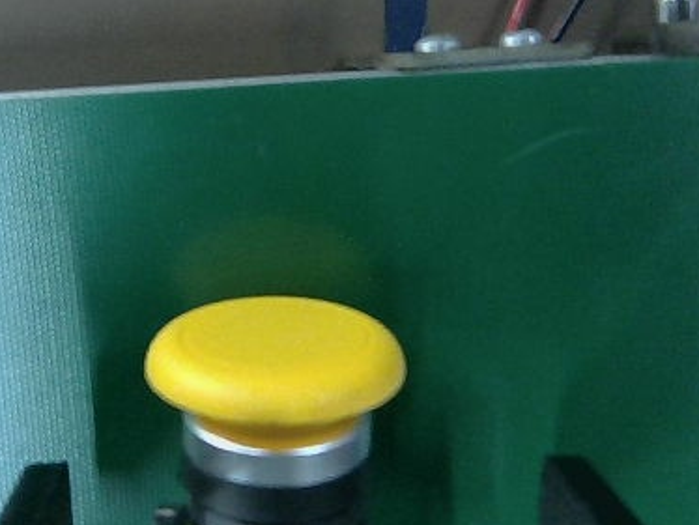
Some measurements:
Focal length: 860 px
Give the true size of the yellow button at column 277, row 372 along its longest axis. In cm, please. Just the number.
4.1
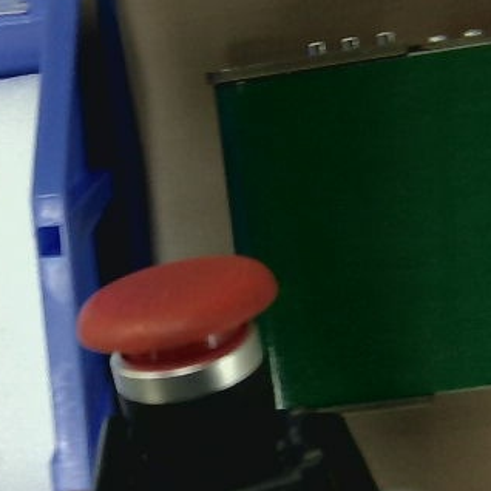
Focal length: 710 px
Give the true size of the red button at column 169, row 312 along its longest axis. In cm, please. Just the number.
4.4
